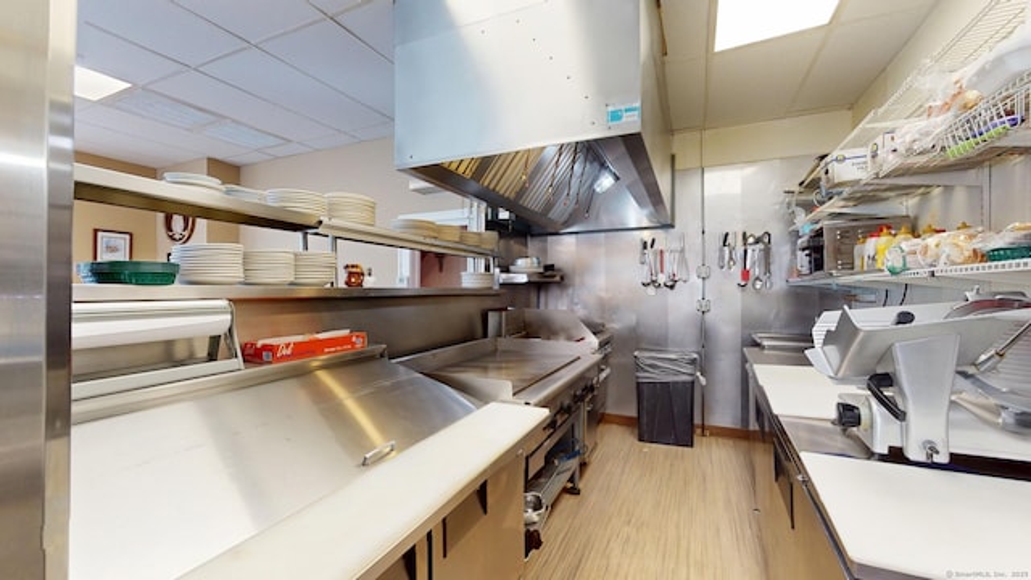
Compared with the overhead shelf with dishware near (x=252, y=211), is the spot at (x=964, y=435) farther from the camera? No.
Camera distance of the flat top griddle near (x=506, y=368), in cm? I'd estimate 249.3 centimetres.
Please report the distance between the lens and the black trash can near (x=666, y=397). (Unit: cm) Its depth is about 344.2 centimetres.
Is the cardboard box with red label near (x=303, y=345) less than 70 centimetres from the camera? No.
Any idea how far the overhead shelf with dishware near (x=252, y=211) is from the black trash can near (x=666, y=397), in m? Best guess: 2.785 metres.
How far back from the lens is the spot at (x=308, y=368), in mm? I'd estimate 1700 millimetres.
